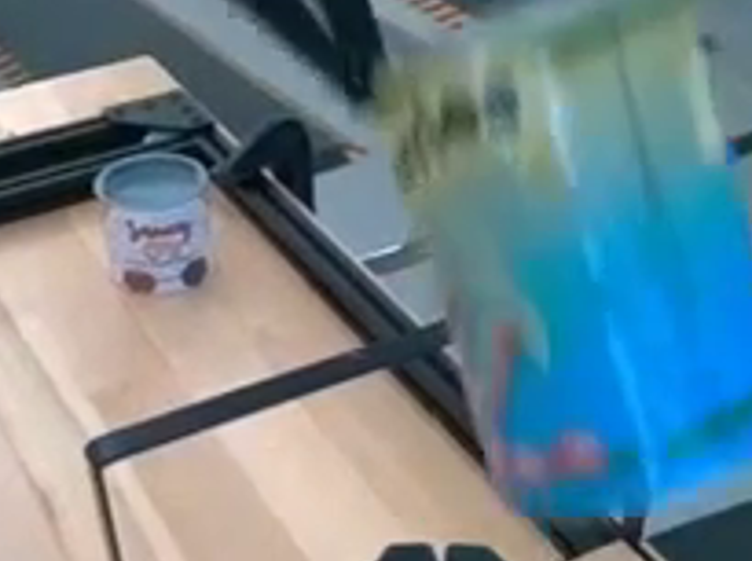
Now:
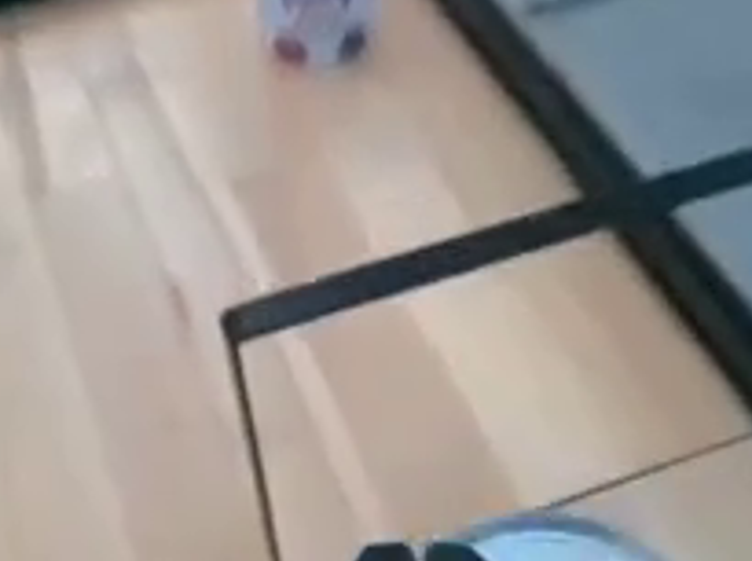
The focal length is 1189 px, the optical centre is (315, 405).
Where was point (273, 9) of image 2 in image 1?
[121, 246]
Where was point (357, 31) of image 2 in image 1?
[198, 260]
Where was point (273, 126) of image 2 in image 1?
[126, 347]
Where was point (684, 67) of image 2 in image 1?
hidden
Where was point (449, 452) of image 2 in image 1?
out of view
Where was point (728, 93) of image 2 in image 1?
hidden
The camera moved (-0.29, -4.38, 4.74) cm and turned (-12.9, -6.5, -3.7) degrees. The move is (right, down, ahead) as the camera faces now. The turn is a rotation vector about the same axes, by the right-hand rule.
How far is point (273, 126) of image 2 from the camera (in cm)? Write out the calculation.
In image 1: (126, 347)
Lens distortion: small
With the camera's turn undone = (126, 347) rotated by (12.9, 6.5, 3.7) degrees = (271, 65)
Shift in y = 65 - 126 = -61 px
Pixels from centre = 65 - 405 = -340 px
Depth = (focal length * move down - pixels from centre * move ahead) / shift = (1189 * (-4.38) - (-340) * 4.74) / (-61) = (-5207.82 - (-1611.6)) / (-61) = -3596.22 / (-61) = 59.0 cm
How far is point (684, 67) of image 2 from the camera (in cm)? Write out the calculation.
In image 1: hidden, so can't triangulate
Estimated depth ≈ 194.4 cm
